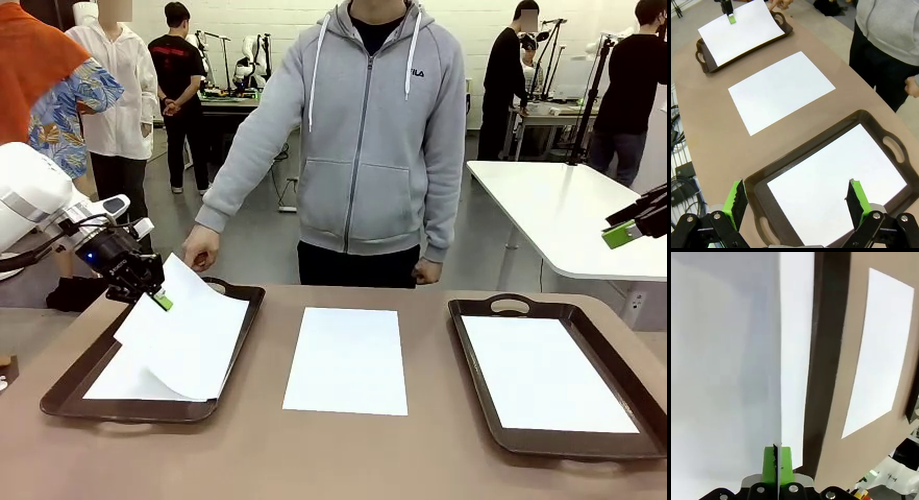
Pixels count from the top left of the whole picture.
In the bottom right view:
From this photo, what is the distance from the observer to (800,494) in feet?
0.305

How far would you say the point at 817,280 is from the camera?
0.823ft

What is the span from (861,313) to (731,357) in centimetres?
22.0

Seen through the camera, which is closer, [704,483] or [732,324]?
[732,324]

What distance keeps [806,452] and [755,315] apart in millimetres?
205

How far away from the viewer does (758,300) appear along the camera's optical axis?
21.0 centimetres

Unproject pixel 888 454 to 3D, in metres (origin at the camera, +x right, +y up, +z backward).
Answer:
(0.304, -0.245, -0.694)

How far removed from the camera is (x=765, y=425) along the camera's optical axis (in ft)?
0.873

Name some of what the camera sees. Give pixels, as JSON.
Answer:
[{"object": "held sheet", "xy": [775, 353]}]

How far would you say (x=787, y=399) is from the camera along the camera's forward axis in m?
0.277

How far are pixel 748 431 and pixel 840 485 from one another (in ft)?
1.192

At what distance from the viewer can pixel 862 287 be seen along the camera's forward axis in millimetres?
325

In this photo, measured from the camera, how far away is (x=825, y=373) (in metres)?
0.286

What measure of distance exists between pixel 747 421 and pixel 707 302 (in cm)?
13.1

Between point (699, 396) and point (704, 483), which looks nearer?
point (699, 396)

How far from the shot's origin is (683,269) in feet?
0.503

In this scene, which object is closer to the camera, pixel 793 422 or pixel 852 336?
pixel 793 422

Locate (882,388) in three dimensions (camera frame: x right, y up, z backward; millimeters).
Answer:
(187, -25, -478)
